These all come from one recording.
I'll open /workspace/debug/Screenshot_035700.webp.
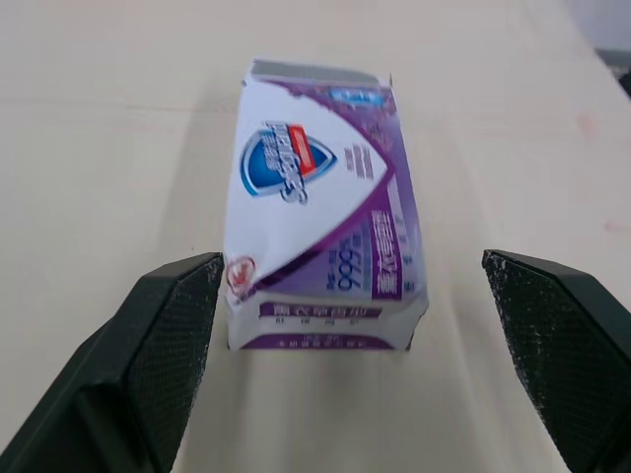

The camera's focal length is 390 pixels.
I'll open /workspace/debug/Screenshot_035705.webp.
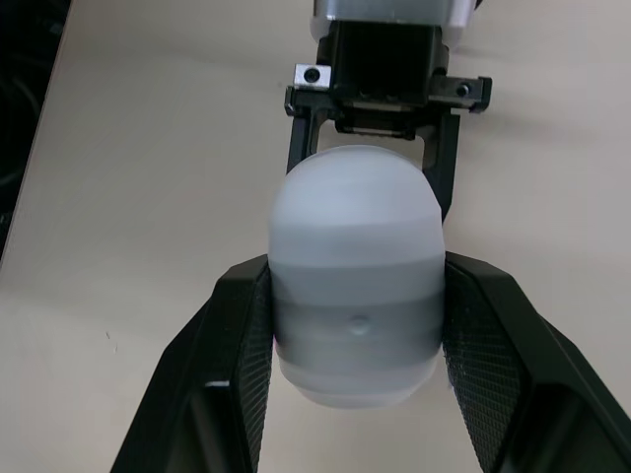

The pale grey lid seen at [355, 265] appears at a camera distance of 79 millimeters.
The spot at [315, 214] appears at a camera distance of 80 millimeters.
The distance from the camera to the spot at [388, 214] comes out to 79 millimeters.
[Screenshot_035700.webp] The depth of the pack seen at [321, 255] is 99 millimeters.
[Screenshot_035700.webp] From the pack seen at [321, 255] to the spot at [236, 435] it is 53 millimeters.
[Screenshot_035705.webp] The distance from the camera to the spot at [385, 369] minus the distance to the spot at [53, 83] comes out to -181 millimeters.
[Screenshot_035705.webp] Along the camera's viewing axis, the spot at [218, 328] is 65 millimeters out.
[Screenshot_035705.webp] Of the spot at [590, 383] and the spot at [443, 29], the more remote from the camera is the spot at [443, 29].
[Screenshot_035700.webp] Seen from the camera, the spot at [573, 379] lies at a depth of 66 millimeters.
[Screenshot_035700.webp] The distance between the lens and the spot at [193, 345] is 80 millimeters.
